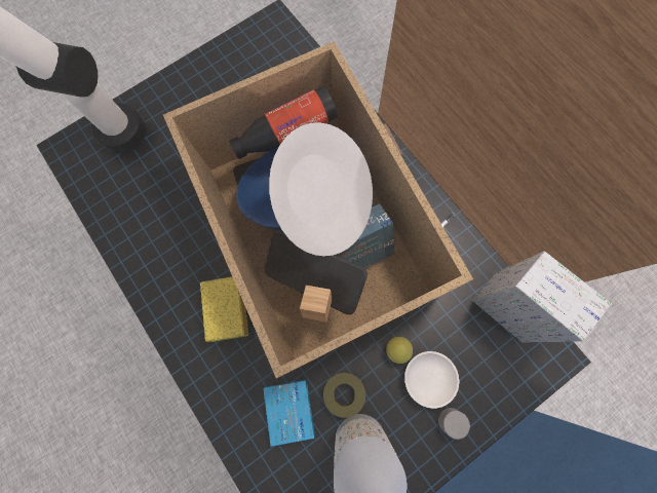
The bottle near (284,121): less than 30 cm from camera? Return JSON. -> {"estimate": false}
The point at (537,169): less than 200 cm from camera? Return JSON. -> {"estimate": true}
The ball near (399,349): less than 100 cm from camera? Return JSON. -> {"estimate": true}
